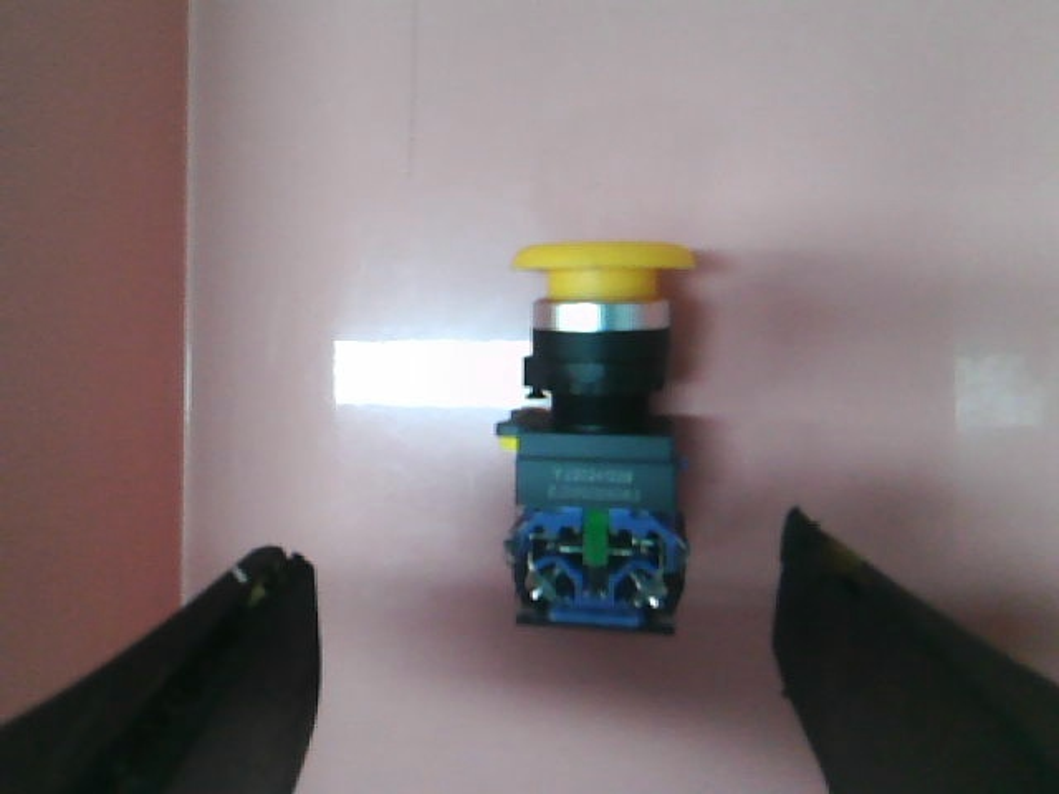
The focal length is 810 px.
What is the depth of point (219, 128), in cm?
20.5
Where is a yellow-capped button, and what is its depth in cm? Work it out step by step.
Position in the image: (586, 272)
Endpoints: (604, 242), (604, 301)
Size in pixels = 301 - 242 = 59 px
True size ≈ 1.2 cm
Distance = focal length · true size / size in pixels = 810 · 1.2 / 59 = 16.5 cm
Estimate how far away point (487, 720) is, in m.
0.20
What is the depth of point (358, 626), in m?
0.20
